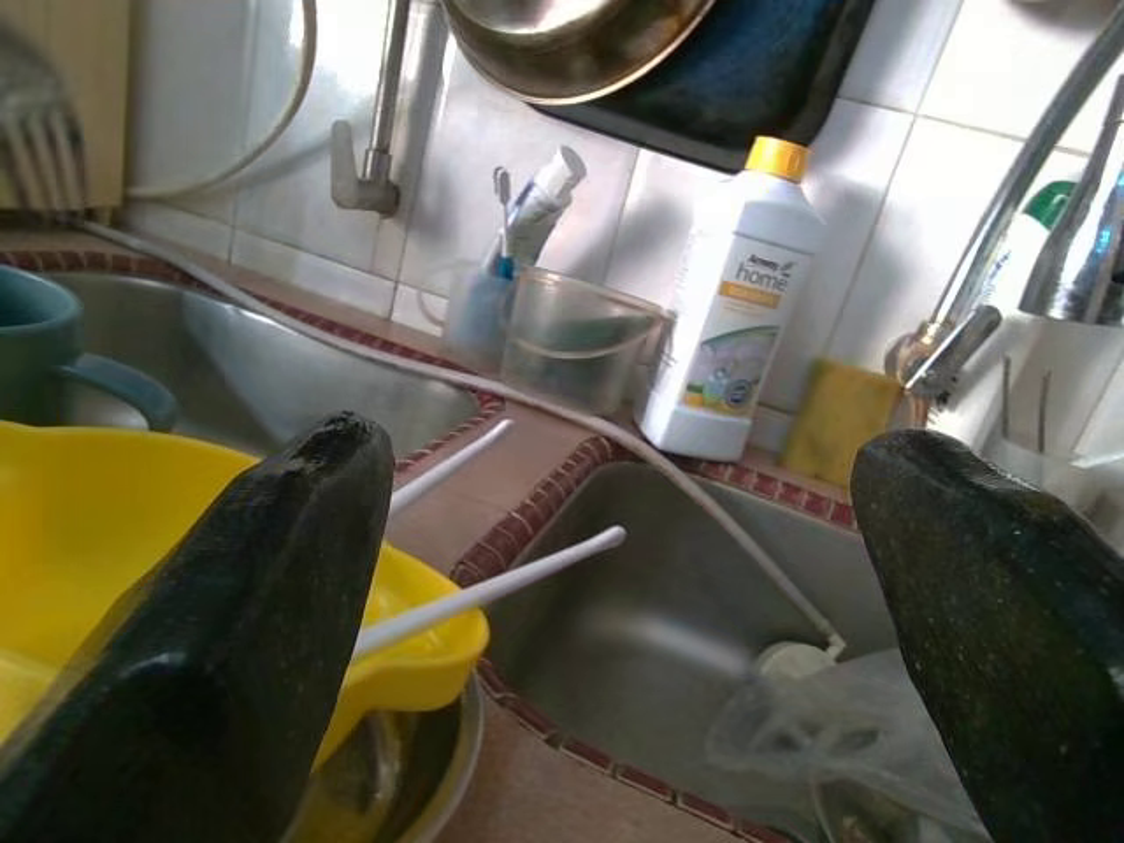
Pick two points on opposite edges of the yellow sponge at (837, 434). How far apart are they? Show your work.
True size: about 9.0 cm
Endpoints: (822, 479), (861, 370)
Size in the image = sqrt((861 - 822)^2 + (479 - 370)^2) = 116 px
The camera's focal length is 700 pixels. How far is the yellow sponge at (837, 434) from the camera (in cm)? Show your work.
Depth = focal length * true size / size in the image = 700 * 9.0 / 116 = 54.3 cm
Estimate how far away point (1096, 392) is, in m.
0.516
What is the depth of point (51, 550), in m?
0.176
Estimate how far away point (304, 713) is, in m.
0.071
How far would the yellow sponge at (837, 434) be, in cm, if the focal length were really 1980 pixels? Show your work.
Depth = focal length * true size / size in the image = 1980 * 9.0 / 116 = 153.6 cm
